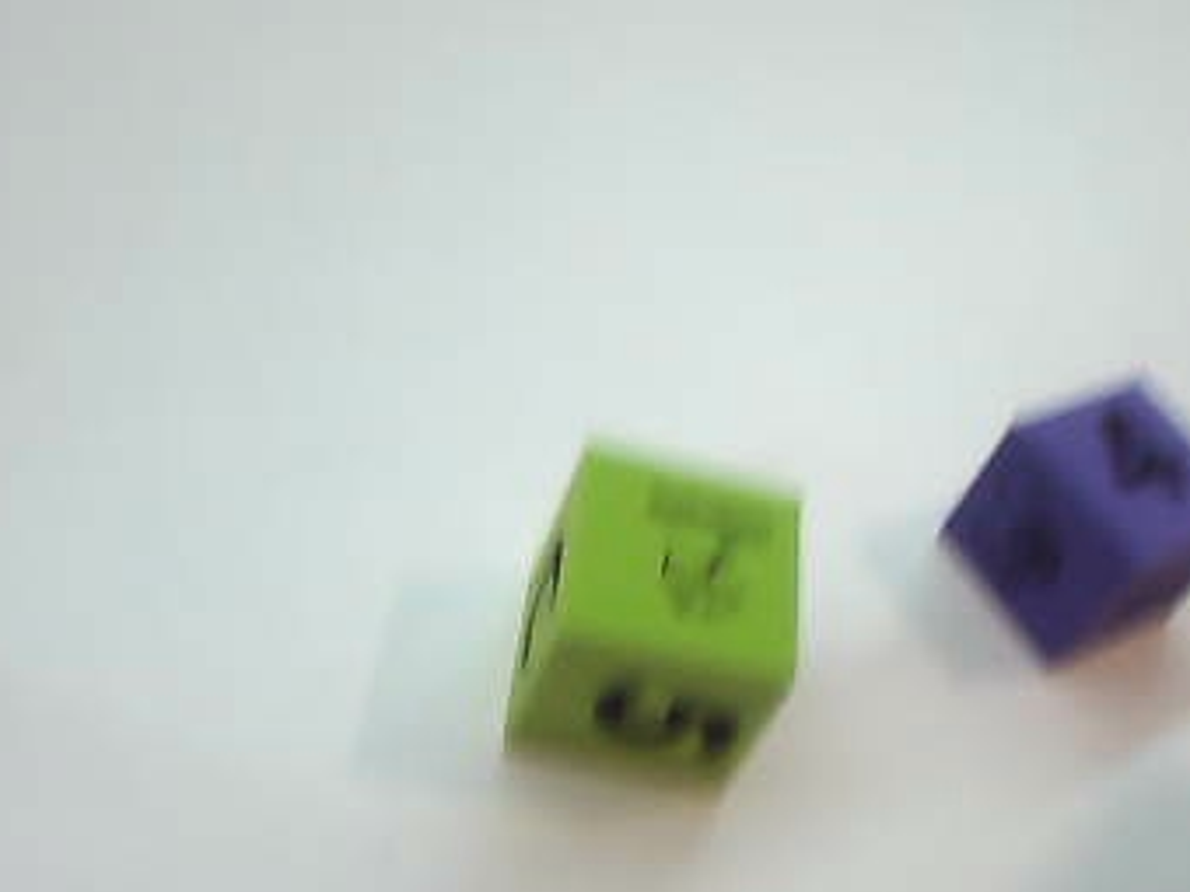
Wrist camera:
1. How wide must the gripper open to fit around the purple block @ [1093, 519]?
Looks like 65 mm.
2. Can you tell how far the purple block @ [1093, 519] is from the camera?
Its depth is about 388 mm.
